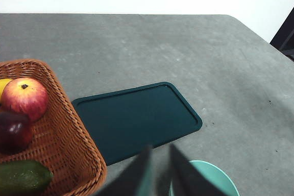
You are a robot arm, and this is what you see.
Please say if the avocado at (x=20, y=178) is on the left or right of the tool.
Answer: Confirmed: left.
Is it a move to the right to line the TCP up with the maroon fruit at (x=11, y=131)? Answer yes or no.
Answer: No.
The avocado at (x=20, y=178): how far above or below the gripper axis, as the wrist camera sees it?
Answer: 13.1 centimeters down relative to the gripper axis.
